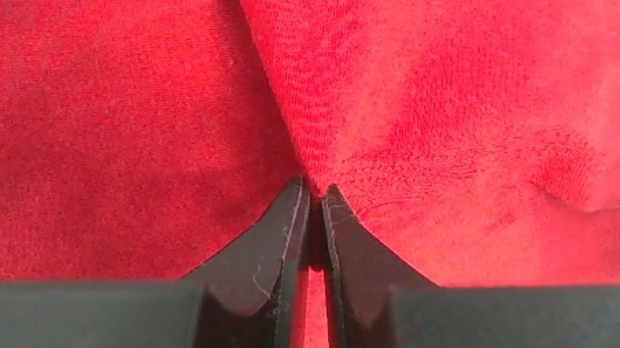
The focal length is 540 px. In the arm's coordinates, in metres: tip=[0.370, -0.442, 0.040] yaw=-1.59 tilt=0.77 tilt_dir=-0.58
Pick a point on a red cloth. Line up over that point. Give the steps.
Red cloth: pixel (472, 13)
Spot straight below the gripper: (312, 193)
Offset right in the image ≈ 0.059 m
Offset up in the image ≈ 0.049 m
Image right, in the arm's axes = (cos(yaw), sin(yaw)) = (cos(-1.59), sin(-1.59)) = (-0.019, -1.000)
Image up, in the arm's axes = (-sin(yaw), cos(yaw)) = (1.000, -0.019)
Move = offset right * image right + offset up * image up = 0.059 * (-0.019, -1.000) + 0.049 * (1.000, -0.019) = (0.048, -0.060) m
Goal = tip + move = (0.370, -0.442) + (0.048, -0.060) = (0.418, -0.502) m
Distance to move = sqrt(0.048^2 + (-0.060)^2) = 0.077 m
Lined up already (within 0.02 m)? 0.077 >= 0.02, so no
